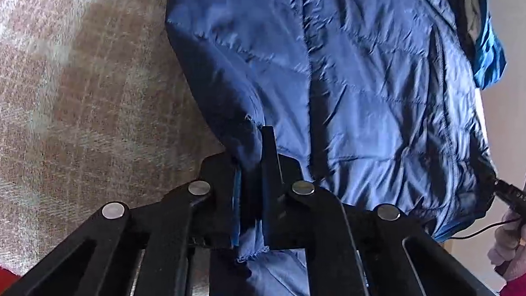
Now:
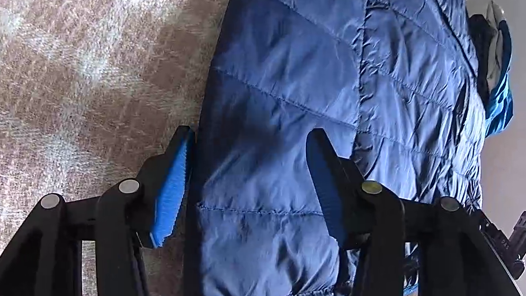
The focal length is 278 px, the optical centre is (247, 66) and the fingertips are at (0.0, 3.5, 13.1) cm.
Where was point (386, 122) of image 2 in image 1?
[346, 71]
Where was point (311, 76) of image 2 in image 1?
[252, 30]
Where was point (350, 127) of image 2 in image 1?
[302, 75]
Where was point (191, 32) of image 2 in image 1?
[137, 14]
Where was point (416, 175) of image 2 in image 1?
[399, 124]
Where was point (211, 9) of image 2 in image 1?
out of view
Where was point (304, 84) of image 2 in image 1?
[246, 36]
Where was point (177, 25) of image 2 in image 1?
[124, 11]
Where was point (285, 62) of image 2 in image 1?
[224, 18]
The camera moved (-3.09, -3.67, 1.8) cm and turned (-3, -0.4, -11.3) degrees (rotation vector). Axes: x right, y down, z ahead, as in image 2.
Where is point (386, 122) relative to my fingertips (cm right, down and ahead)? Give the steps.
In image 1: (346, 71)
Lens distortion: too large to triangulate
Depth ≈ 19.7 cm
Right of the camera ≈ 11.1 cm
Down from the camera ≈ 4.4 cm
Offset = (right, down, depth) - fingertips = (11.1, 4.4, 19.7) - (0.0, 3.5, 13.1) = (11.1, 0.9, 6.6) cm
Is that point where the fingertips would close? no
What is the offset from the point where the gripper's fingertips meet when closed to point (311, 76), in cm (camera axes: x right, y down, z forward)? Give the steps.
In image 1: (252, 30)
Lens distortion: small
Corrected for the turn = (252, 30) rotated by (3, 0.4, 11.3) degrees = (262, 17)
Parallax in y = 17 - 76 = -59 px
Pixels from centre = 17 - 66 = -49 px
Depth = (focal length · move down - pixels from centre · move ahead) / parallax = (278 · (-3.67) - (-49) · 1.8) / (-59) = (-1020.26 - (-88.2)) / (-59) = -932.06 / (-59) = 15.8 cm
Right of the camera ≈ 3.8 cm
Down from the camera ≈ 0.6 cm
Offset = (right, down, depth) - fingertips = (3.8, 0.6, 15.8) - (0.0, 3.5, 13.1) = (3.8, -2.9, 2.7) cm
Is that point where the fingertips would close? no
